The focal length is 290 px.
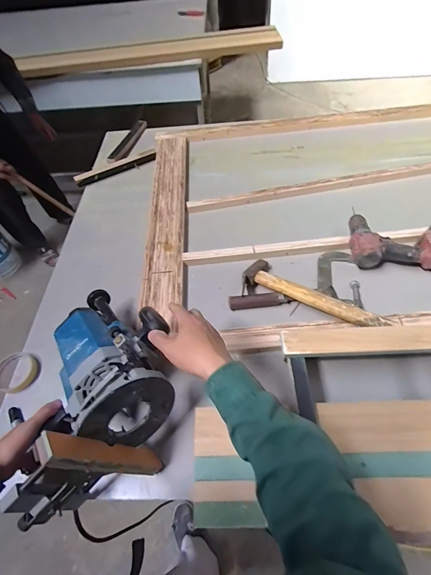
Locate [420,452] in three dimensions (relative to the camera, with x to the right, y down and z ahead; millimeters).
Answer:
(306, 246, 438)

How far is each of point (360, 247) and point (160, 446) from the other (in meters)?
0.596

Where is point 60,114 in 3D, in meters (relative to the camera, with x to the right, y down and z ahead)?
(-0.733, -0.819, 1.386)

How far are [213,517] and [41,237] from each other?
1844 millimetres

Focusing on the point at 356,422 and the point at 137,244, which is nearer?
the point at 356,422

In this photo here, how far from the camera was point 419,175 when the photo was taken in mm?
861

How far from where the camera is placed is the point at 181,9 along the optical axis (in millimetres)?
1813

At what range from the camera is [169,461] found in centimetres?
52.6

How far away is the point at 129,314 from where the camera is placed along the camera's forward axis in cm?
67.8

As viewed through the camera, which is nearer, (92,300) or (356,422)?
(356,422)

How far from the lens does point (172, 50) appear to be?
1335mm

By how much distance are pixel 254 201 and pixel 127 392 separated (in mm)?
643

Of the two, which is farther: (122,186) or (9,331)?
(9,331)

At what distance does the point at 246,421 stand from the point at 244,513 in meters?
0.198

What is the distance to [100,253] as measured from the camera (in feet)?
2.722

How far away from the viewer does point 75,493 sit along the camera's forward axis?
454 mm

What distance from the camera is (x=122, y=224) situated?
0.846 m

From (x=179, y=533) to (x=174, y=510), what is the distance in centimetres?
7.1

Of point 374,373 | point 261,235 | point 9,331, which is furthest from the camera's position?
point 9,331

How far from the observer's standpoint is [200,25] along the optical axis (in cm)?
174.5

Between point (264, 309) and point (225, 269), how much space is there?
0.482 ft

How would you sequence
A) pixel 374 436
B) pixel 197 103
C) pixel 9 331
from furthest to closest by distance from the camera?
pixel 197 103 → pixel 9 331 → pixel 374 436

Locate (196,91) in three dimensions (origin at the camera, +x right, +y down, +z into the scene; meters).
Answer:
(-0.097, -1.011, 1.508)
